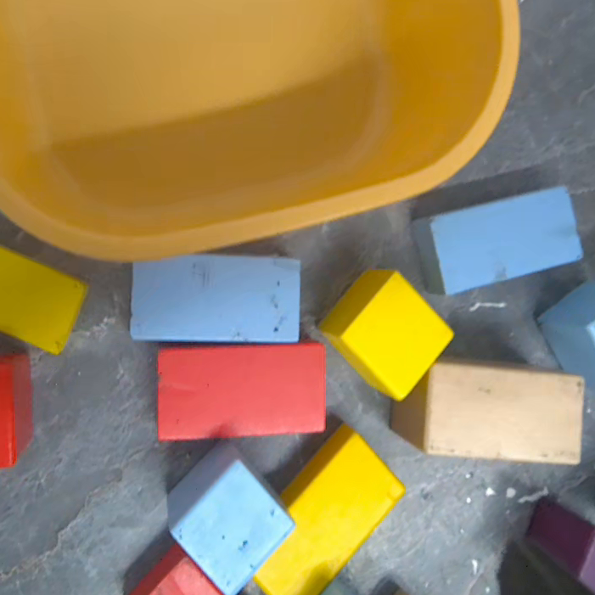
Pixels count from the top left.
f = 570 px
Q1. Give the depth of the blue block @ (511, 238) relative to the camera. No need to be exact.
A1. 22 cm

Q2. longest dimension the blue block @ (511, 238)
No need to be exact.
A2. 6 cm

